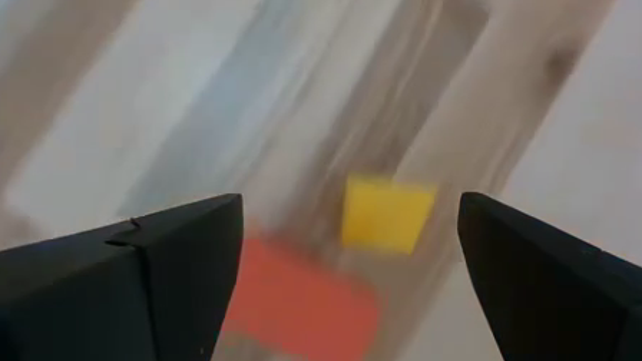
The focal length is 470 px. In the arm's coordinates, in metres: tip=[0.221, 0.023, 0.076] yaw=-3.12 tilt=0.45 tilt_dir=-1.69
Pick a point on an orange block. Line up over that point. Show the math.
Orange block: at (300, 308)
Going straight down, the gripper lands at: (318, 199)
Offset right in the picture ≈ -0.010 m
Offset up in the picture ≈ -0.041 m
Picture right, in the arm's axes = (cos(yaw), sin(yaw)) = (cos(-3.12), sin(-3.12)) = (-1.000, -0.022)
Picture up, in the arm's axes = (-sin(yaw), cos(yaw)) = (0.022, -1.000)
Move = offset right × picture right + offset up × picture up = -0.010 × (-1.000, -0.022) + (-0.041) × (0.022, -1.000) = (0.009, 0.041) m
New position = tip + move = (0.221, 0.023) + (0.009, 0.041) = (0.230, 0.064) m
Length of the move = √(0.009² + 0.041²) = 0.042 m
Already lined up (within 0.02 m)? 0.042 ≥ 0.02, so no
